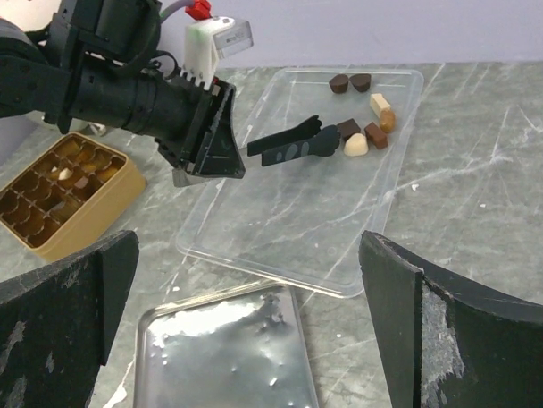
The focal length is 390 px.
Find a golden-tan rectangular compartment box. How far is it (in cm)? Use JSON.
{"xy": [56, 210], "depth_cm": 55.7}
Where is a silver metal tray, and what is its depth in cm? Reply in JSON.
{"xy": [222, 356], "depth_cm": 40.4}
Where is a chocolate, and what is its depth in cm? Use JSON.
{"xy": [338, 83], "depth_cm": 61.0}
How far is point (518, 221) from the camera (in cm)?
41.0
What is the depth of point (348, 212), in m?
0.475
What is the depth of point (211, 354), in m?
0.408
